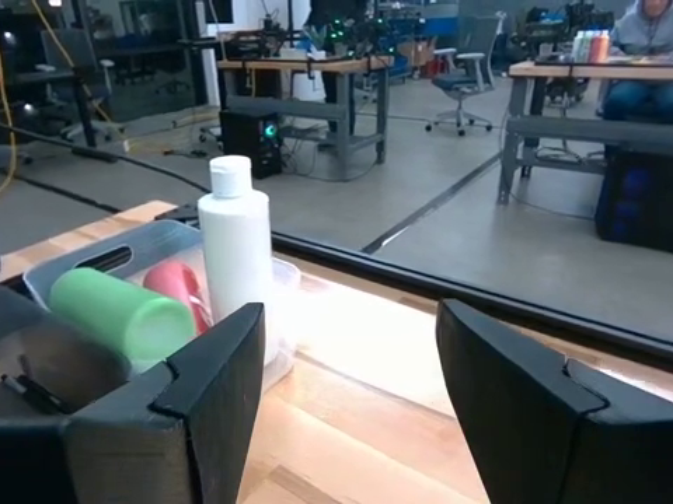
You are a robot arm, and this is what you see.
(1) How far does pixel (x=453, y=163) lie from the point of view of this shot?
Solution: 3836 mm
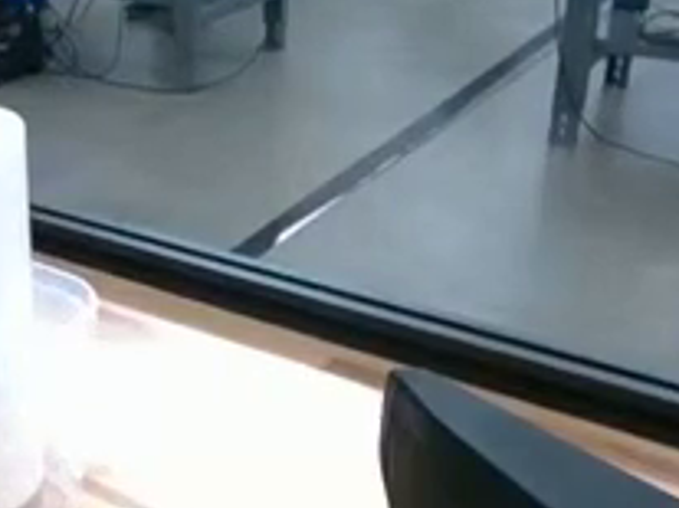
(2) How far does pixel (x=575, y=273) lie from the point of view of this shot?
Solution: 2454 mm
